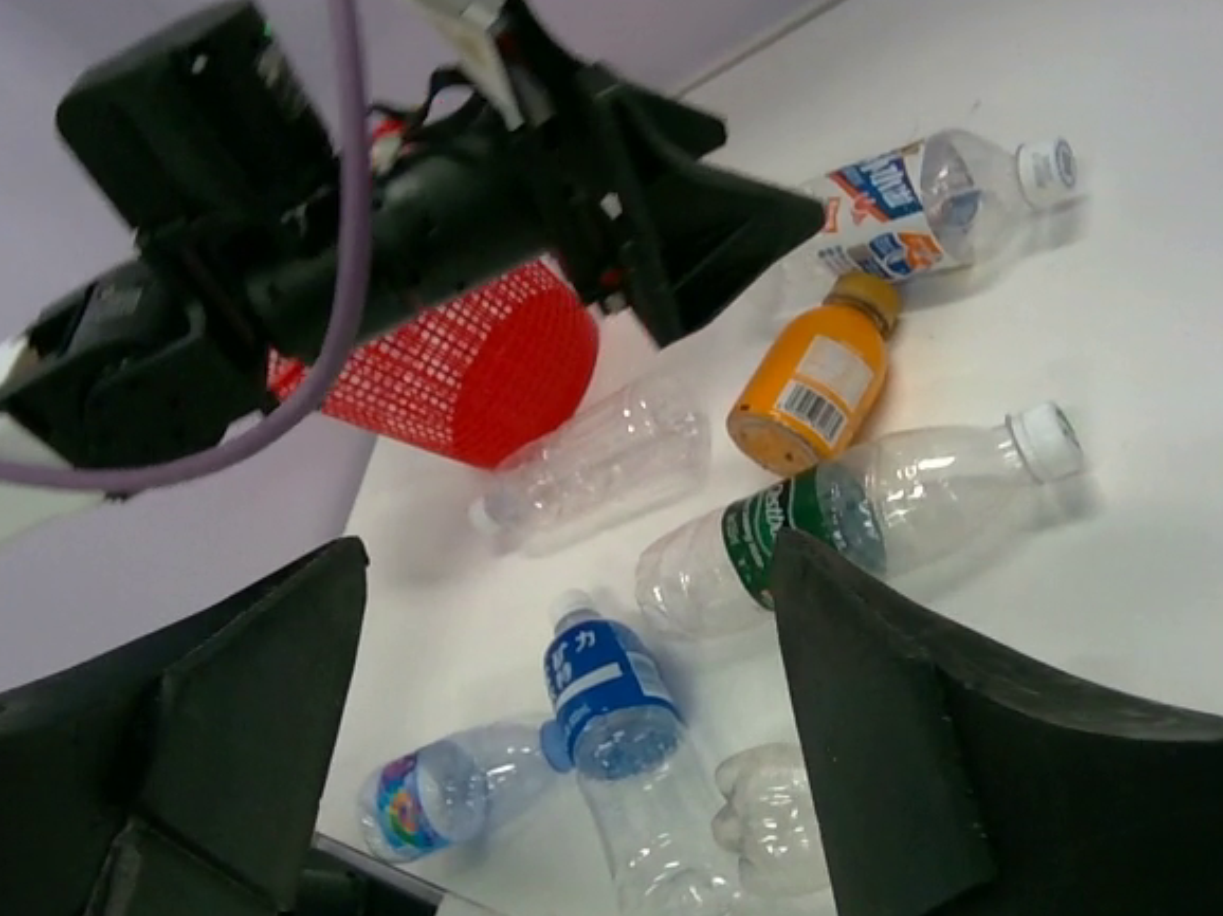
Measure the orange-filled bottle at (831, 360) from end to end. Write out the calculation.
True span ~ 12.4 cm
Opposite edges: (766, 466), (882, 279)
Span in pixels = sqrt((882 - 766)**2 + (466 - 279)**2) = 220 px
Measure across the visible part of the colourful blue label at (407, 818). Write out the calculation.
True span ~ 5.8 cm
Opposite edges: (387, 763), (420, 852)
Span in pixels = sqrt((420 - 387)**2 + (852 - 763)**2) = 95 px
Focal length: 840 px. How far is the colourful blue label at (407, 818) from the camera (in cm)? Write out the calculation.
Distance from the camera = focal length * true span / span in pixels = 840 * 5.8 / 95 = 51.3 cm
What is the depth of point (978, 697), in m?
0.078
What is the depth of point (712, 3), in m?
0.736
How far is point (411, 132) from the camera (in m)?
0.302
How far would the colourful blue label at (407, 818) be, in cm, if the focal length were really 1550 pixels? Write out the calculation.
Distance from the camera = focal length * true span / span in pixels = 1550 * 5.8 / 95 = 94.6 cm
